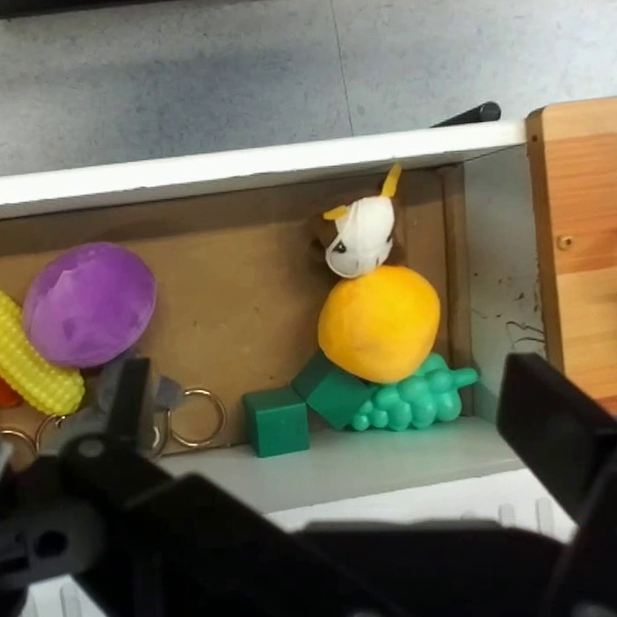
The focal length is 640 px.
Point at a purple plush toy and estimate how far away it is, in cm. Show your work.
Pixel: (90, 295)
Opposite edges: (37, 349), (142, 261)
Size in the image = sqrt((142 - 37)**2 + (349 - 261)**2) = 137 px
Real size ~ 6.5 cm
Depth = focal length * real size / size in the image = 640 * 6.5 / 137 = 30.4 cm
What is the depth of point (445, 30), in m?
0.828
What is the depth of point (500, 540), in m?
0.086
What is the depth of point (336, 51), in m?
0.812
